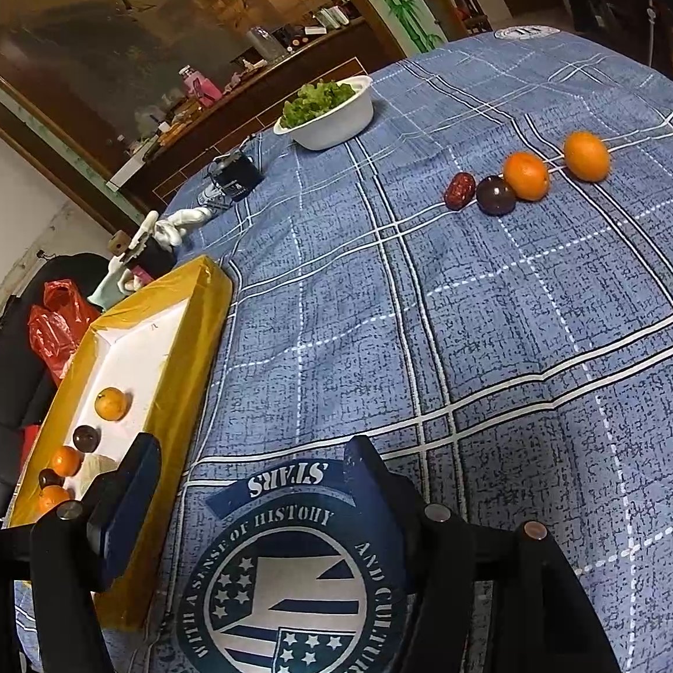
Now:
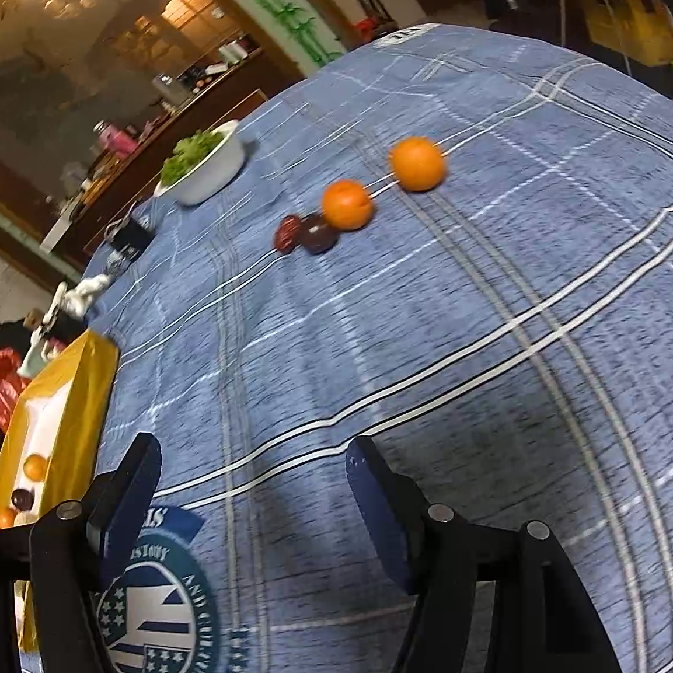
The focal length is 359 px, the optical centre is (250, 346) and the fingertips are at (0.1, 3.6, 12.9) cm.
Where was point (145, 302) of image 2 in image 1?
[273, 235]
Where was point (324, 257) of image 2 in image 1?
[502, 220]
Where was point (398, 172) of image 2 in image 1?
[568, 158]
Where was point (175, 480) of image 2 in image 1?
[340, 429]
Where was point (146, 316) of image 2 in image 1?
[275, 250]
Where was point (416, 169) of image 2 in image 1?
[587, 159]
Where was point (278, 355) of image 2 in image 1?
[474, 304]
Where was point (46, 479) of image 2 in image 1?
[146, 416]
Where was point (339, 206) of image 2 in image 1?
[522, 175]
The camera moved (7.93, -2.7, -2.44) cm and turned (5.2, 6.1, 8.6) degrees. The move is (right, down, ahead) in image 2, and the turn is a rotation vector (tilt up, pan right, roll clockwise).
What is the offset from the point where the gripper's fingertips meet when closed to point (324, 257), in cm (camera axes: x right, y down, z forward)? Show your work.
Match in image 1: (502, 220)
Lens distortion: too large to triangulate
Depth by eye ≈ 22.0 cm
Right of the camera ≈ 4.7 cm
Down from the camera ≈ -5.7 cm
From the fingertips = (right, down, depth) − fingertips = (4.7, -5.7, 22.0) − (0.1, 3.6, 12.9) = (4.6, -9.3, 9.1) cm
Between the fingers? no
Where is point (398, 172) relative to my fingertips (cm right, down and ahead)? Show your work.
Match in image 1: (568, 158)
Lens distortion: too large to triangulate
Depth by eye ≈ 18.8 cm
Right of the camera ≈ 9.1 cm
Down from the camera ≈ -10.7 cm
From the fingertips = (right, down, depth) − fingertips = (9.1, -10.7, 18.8) − (0.1, 3.6, 12.9) = (9.0, -14.3, 5.9) cm
Between the fingers? no
